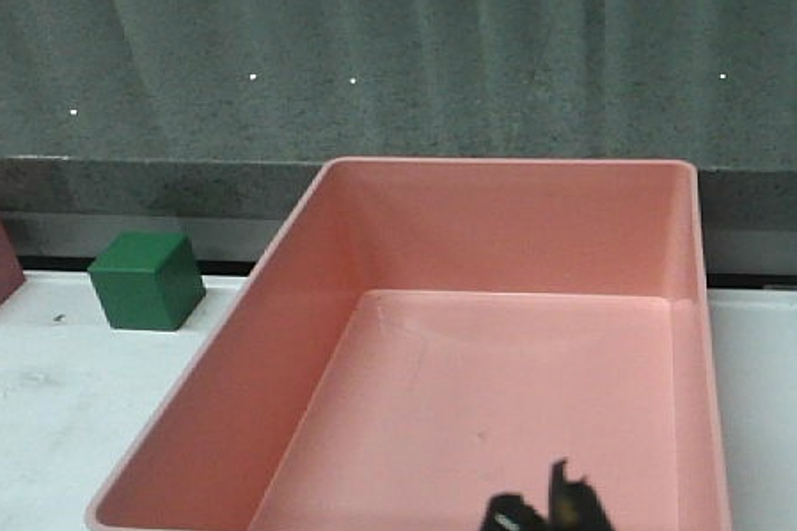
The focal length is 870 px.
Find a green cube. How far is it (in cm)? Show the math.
Location: (146, 277)
Edges: (146, 233), (146, 329)
Apparent size = 329 - 233 = 96 px
Physical size ~ 6.6 cm
Distance = focal length * physical size / apparent size = 870 * 6.6 / 96 = 59.8 cm
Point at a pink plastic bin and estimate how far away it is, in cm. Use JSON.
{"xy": [453, 325], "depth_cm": 58.4}
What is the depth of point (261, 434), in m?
0.464
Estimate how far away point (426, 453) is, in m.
0.488
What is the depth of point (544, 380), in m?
0.536
